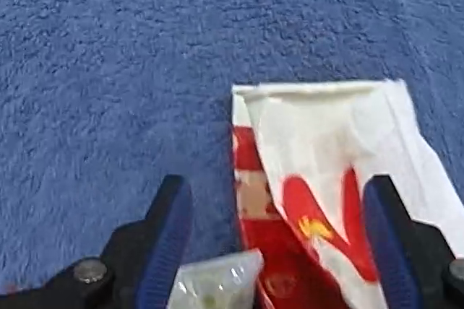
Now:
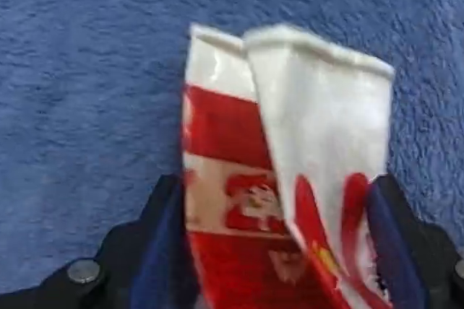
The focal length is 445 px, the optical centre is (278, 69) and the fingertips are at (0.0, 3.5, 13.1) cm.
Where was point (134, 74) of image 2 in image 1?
[202, 108]
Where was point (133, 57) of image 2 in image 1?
[200, 96]
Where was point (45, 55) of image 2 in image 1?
[136, 94]
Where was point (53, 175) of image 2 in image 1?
[147, 178]
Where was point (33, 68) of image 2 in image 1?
[128, 104]
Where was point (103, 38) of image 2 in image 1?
[178, 83]
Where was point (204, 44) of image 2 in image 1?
[240, 97]
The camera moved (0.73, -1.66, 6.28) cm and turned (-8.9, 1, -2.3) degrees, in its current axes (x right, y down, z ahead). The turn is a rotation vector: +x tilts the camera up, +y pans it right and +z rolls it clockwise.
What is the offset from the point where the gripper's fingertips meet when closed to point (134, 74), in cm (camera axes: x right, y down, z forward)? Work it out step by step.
Same point in image 1: (202, 108)
Lens distortion: small
Without the rotation = (202, 108) rotated by (8.9, -1, 2.3) degrees = (194, 36)
Parallax in x = 194 − 134 = 60 px
Pixels from centre = 194 − 278 = -84 px
Depth = (focal length × move right − pixels from centre × move ahead) ÷ parallax = (445 × 0.73 − (-84) × 6.28) ÷ 60 = (324.85 − (-527.52)) ÷ 60 = 852.37 ÷ 60 = 14.2 cm
Right of the camera ≈ -4.8 cm
Down from the camera ≈ 0.2 cm
Offset = (right, down, depth) − fingertips = (-4.8, 0.2, 14.2) − (0.0, 3.5, 13.1) = (-4.8, -3.3, 1.1) cm
Between the fingers? no
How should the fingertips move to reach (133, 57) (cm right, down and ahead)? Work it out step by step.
Same point in image 1: (200, 96)
Lens distortion: too large to triangulate
Depth ≈ 13.4 cm
Right of the camera = (x − centre x) × depth ÷ focal length = (133 − 278) × 13.4 ÷ 445 = -4.4 cm
Down from the camera = (y − centre y) × depth ÷ focal length = (57 − 69) × 13.4 ÷ 445 = -0.4 cm
Offset = (right, down, depth) − fingertips = (-4.4, -0.4, 13.4) − (0.0, 3.5, 13.1) = (-4.4, -3.9, 0.3) cm
Between the fingers? no
